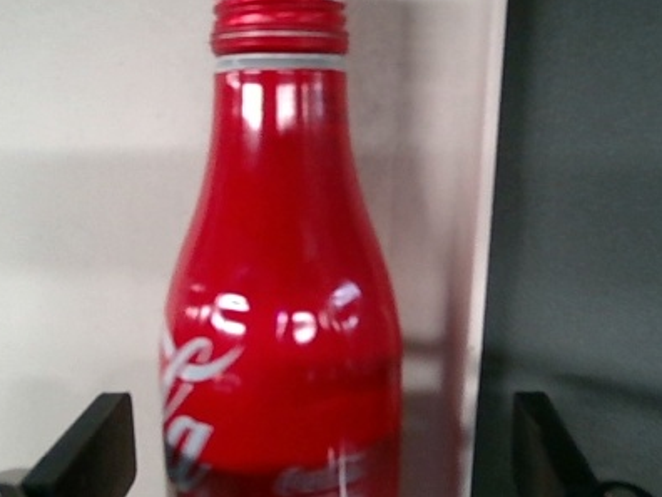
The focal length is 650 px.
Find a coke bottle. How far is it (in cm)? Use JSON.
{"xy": [280, 353], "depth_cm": 12.5}
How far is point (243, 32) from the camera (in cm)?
12.8
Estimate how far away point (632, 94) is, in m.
0.155
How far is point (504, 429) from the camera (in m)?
0.167
